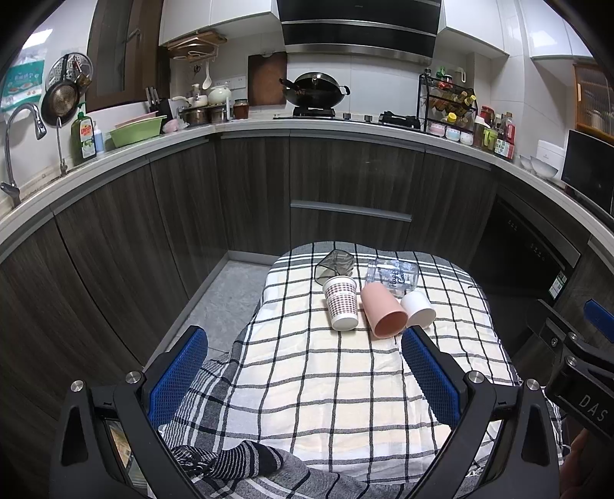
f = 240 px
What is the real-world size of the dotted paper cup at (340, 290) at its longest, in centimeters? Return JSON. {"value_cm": 10.9}
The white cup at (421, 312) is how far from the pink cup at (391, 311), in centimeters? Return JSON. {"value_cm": 7.4}
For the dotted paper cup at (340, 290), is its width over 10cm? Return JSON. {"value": false}
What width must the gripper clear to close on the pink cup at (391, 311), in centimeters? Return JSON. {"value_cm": 6.7}
